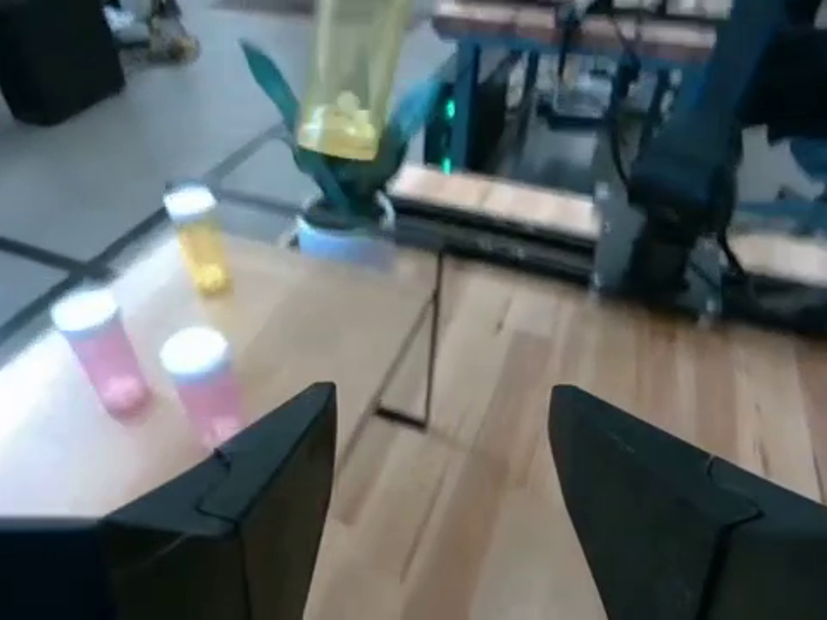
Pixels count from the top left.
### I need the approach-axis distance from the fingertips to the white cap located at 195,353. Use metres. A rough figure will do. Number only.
0.12

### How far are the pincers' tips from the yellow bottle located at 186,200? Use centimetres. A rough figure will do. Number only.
27

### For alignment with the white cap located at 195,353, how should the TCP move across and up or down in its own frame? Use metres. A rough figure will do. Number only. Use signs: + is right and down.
[-0.10, 0.04]

